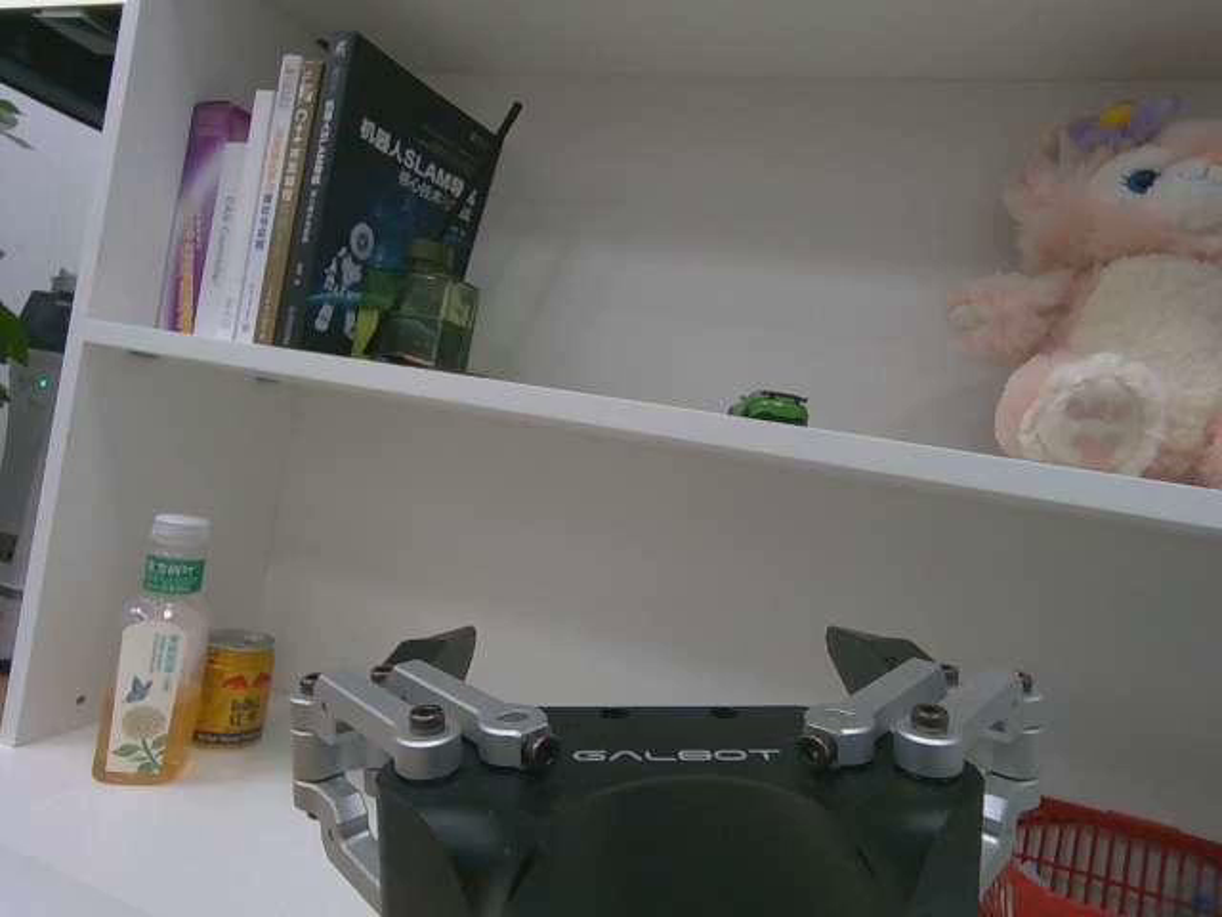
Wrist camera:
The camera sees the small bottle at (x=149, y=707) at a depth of 565 millimetres.
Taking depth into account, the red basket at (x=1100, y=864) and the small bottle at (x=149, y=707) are 718 millimetres apart.
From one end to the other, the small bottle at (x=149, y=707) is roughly 204 millimetres.
